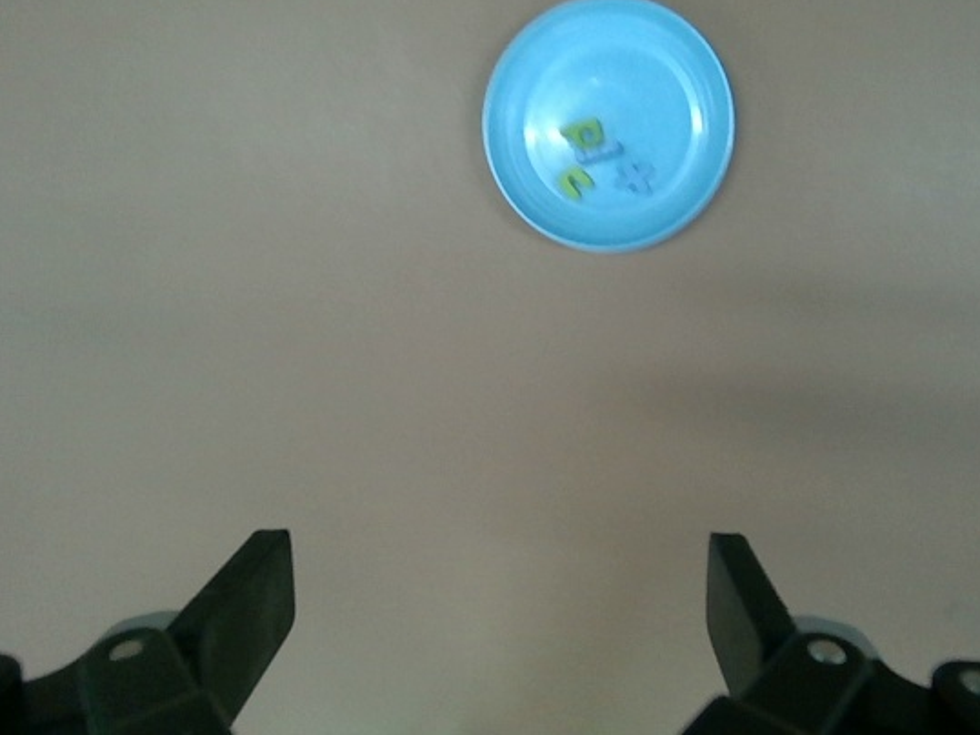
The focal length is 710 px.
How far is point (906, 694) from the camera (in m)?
0.102
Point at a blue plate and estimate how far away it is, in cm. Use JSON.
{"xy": [608, 117], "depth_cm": 58.1}
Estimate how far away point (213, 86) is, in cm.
60.0
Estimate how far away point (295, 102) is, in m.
0.598
